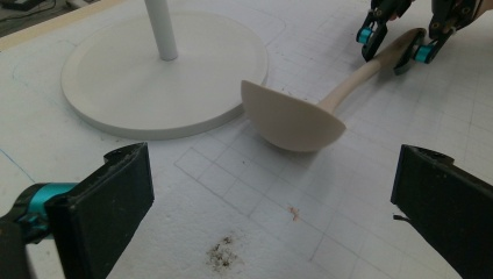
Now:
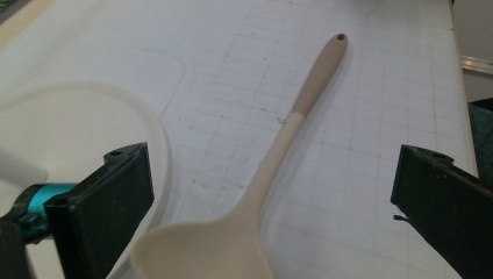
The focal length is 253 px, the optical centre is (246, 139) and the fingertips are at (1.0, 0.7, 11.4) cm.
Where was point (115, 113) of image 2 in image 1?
[233, 36]
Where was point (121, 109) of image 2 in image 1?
[238, 35]
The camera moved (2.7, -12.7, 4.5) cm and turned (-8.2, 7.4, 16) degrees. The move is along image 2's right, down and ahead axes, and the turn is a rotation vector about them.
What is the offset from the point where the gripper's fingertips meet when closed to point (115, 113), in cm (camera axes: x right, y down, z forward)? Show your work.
Match in image 1: (233, 36)
Lens distortion: small
Without the rotation = (233, 36) rotated by (8.2, -7.4, -16) degrees = (162, 2)
Parallax in y = 2 - 113 = -111 px
Pixels from centre = 2 - 139 = -137 px
Depth = (focal length * move down - pixels from centre * move ahead) / parallax = (253 * (-12.7) - (-137) * 4.5) / (-111) = (-3213.1 - (-616.5)) / (-111) = -2596.6 / (-111) = 23.4 cm
Right of the camera = (x - centre x) * depth / focal length = (115 - 246) * 23.4 / 253 = -12.1 cm
Down from the camera = (y - centre y) * depth / focal length = (113 - 139) * 23.4 / 253 = -2.4 cm
Offset = (right, down, depth) - fingertips = (-12.1, -2.4, 23.4) - (1.0, 0.7, 11.4) = (-13.1, -3.1, 12.0) cm
Between the fingers? no
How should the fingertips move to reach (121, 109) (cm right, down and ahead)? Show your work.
Match in image 1: (238, 35)
Lens distortion: small
Without the rotation = (238, 35) rotated by (8.2, -7.4, -16) degrees = (167, -1)
Parallax in y = -1 - 109 = -110 px
Pixels from centre = -1 - 139 = -140 px
Depth = (focal length * move down - pixels from centre * move ahead) / parallax = (253 * (-12.7) - (-140) * 4.5) / (-110) = (-3213.1 - (-630)) / (-110) = -2583.1 / (-110) = 23.5 cm
Right of the camera = (x - centre x) * depth / focal length = (121 - 246) * 23.5 / 253 = -11.6 cm
Down from the camera = (y - centre y) * depth / focal length = (109 - 139) * 23.5 / 253 = -2.8 cm
Offset = (right, down, depth) - fingertips = (-11.6, -2.8, 23.5) - (1.0, 0.7, 11.4) = (-12.6, -3.5, 12.1) cm
Between the fingers? no
